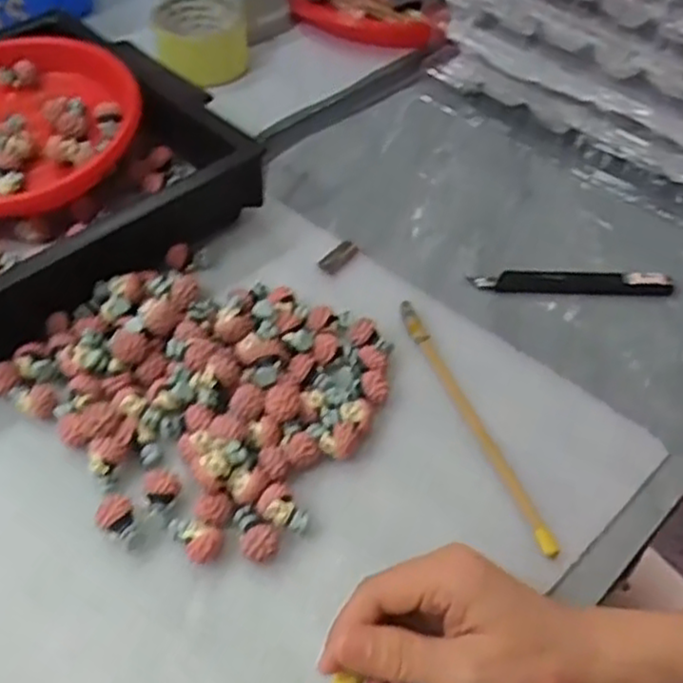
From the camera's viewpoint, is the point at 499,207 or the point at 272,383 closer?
the point at 272,383

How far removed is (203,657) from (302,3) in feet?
2.07

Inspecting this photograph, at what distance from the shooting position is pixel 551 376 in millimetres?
449

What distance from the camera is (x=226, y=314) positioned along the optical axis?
1.451 ft

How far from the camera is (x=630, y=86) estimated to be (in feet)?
1.76

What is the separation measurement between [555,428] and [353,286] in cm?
16.6

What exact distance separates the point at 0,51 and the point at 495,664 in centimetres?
57.5

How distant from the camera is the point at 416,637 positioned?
297mm

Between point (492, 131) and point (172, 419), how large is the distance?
1.302 feet

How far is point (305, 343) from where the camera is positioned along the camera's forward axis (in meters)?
0.43

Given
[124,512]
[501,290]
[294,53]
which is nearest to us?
[124,512]

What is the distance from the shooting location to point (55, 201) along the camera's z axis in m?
0.51

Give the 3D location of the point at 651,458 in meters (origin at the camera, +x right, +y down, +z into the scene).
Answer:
(0.180, 0.068, 0.415)

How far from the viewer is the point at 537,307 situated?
490 mm

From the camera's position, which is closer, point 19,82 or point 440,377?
point 440,377

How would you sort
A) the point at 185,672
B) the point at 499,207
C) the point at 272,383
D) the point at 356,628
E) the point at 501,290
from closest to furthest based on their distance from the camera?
the point at 356,628 → the point at 185,672 → the point at 272,383 → the point at 501,290 → the point at 499,207

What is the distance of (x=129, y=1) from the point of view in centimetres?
82.9

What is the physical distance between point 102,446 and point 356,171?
0.32m

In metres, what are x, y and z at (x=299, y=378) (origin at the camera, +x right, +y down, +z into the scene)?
(-0.026, 0.022, 0.431)

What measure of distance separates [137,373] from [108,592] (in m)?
0.13

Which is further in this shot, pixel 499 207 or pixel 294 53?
pixel 294 53

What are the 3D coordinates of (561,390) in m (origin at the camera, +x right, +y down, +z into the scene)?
(0.136, 0.030, 0.442)

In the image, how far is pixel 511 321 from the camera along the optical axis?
0.48 meters
